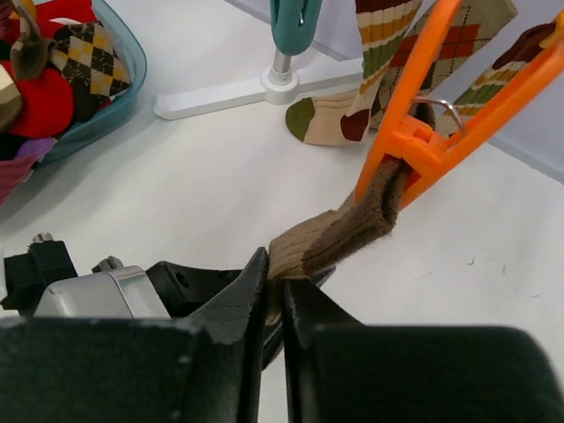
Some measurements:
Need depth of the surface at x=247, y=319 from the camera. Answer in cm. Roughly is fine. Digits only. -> 8
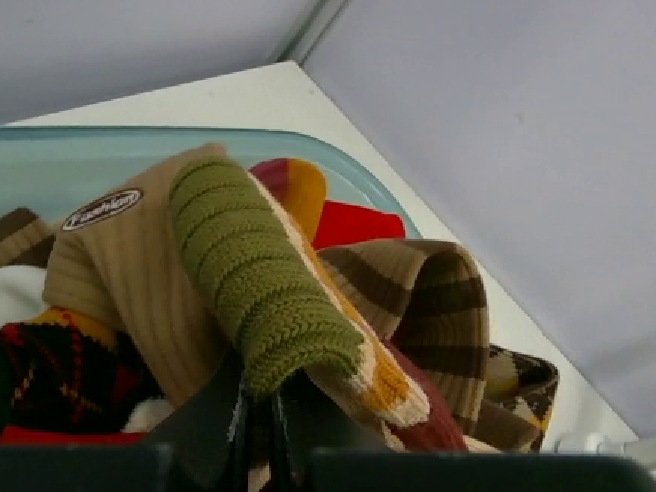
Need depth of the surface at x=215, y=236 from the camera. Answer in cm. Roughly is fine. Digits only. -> 12
